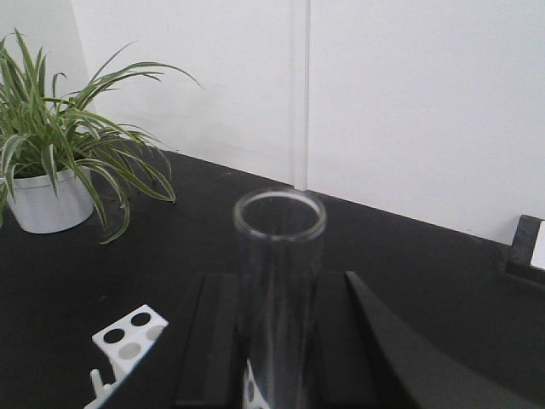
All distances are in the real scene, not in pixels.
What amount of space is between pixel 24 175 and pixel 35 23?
21.96 inches

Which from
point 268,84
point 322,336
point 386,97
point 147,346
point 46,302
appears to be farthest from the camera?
point 268,84

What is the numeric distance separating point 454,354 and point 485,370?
0.128 ft

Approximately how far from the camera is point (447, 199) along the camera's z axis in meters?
0.791

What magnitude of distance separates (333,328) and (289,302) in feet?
0.035

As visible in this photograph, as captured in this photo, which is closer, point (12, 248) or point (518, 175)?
point (518, 175)

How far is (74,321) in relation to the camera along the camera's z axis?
2.017 feet

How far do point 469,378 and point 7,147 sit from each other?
0.778m

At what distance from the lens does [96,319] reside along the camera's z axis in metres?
0.619

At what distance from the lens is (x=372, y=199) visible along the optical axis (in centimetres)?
88.2

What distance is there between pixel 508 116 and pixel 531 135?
0.148ft

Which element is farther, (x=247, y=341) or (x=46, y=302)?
(x=46, y=302)

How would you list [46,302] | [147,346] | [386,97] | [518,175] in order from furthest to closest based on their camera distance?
1. [386,97]
2. [518,175]
3. [46,302]
4. [147,346]

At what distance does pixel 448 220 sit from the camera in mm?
808

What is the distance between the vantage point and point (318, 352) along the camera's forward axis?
3.31 inches

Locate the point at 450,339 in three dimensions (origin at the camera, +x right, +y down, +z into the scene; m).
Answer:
(0.241, 0.201, 0.576)

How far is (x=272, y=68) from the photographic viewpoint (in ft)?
2.911

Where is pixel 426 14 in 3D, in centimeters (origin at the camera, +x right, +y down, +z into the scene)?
(24.8, -28.7, 68.7)

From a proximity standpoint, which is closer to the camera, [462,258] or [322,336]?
[322,336]

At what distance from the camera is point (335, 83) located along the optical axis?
0.822m

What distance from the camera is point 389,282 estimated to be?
67.8 cm

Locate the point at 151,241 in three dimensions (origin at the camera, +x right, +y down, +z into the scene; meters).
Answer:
(-0.228, 0.094, 0.790)

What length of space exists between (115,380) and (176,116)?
731mm
